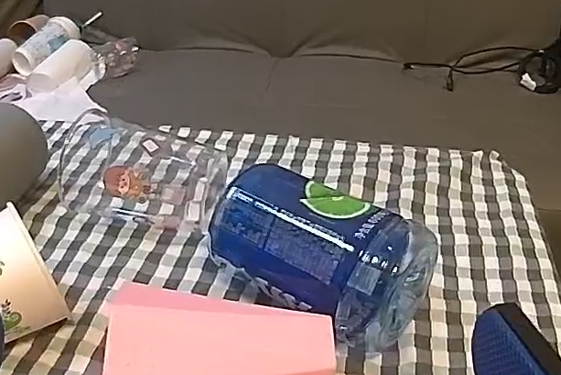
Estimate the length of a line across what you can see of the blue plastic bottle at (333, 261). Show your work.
Actual size ≈ 11.6 cm
Edge pixels: (216, 209), (421, 301)
Size in pixels = sqrt((421 - 216)^2 + (301 - 209)^2) = 225 px
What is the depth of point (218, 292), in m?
0.318
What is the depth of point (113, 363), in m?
0.208
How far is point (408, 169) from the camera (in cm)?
41.2
